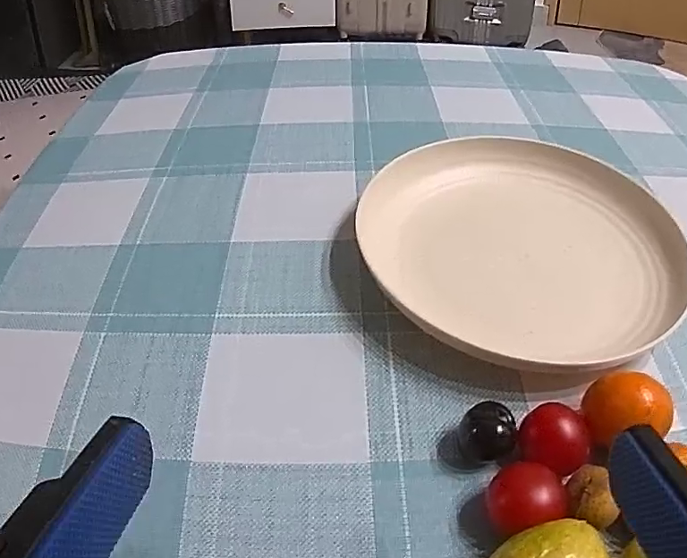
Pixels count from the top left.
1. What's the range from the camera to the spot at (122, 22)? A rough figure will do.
Roughly 1630 millimeters.
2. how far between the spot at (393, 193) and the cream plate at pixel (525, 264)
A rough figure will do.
~91 millimeters
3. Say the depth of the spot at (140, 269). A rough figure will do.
The spot at (140, 269) sits about 307 millimeters away.
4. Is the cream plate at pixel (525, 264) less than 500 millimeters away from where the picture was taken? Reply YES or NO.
YES
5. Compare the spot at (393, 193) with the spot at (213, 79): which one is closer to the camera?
The spot at (393, 193), it seems.
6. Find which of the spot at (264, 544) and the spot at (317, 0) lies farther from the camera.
I'd go with the spot at (317, 0).
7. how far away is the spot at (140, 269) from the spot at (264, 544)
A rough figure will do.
~179 millimeters
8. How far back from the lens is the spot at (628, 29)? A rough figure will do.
Close to 2129 millimeters.
